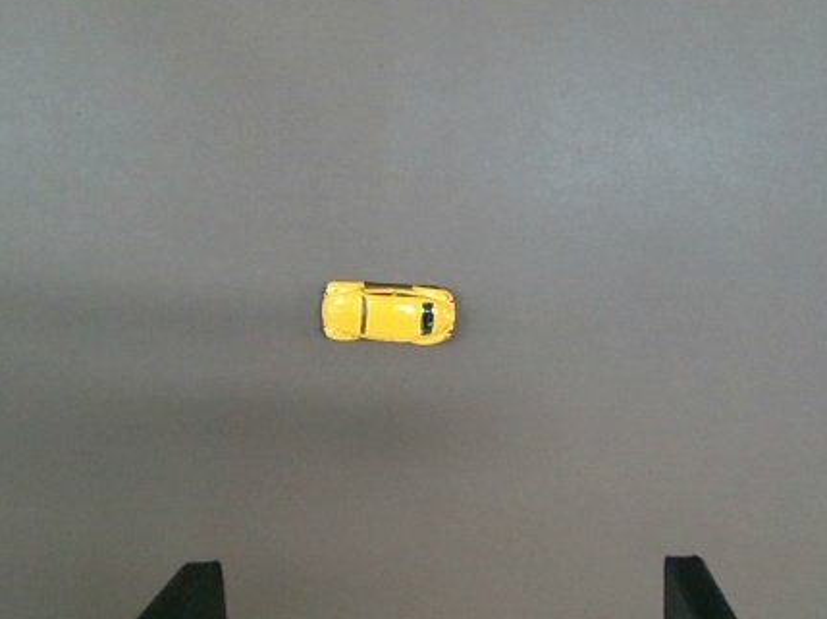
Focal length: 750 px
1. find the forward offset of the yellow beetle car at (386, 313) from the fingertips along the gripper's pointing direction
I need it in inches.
16.3
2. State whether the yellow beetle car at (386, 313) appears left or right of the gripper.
left
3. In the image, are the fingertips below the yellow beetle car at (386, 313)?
yes
